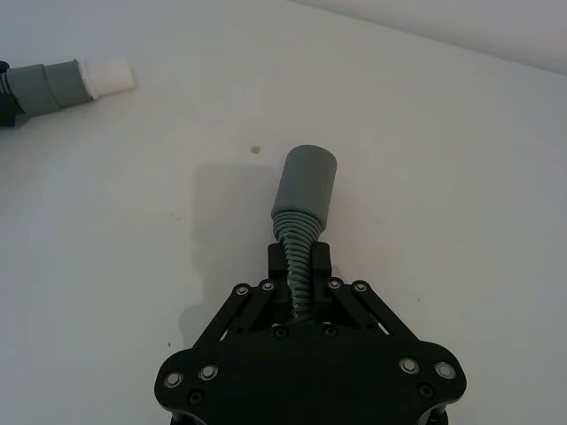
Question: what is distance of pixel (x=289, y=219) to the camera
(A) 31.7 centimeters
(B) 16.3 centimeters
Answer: (B) 16.3 centimeters

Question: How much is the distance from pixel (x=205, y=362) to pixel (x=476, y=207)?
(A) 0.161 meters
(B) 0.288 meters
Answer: (A) 0.161 meters

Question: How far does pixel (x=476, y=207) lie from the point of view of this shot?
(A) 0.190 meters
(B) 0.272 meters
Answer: (A) 0.190 meters

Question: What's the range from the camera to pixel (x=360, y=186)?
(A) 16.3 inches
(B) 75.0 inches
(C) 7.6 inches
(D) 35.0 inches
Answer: (C) 7.6 inches

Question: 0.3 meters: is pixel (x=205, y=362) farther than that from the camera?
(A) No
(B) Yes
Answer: (A) No

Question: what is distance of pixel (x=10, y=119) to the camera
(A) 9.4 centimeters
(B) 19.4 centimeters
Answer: (B) 19.4 centimeters

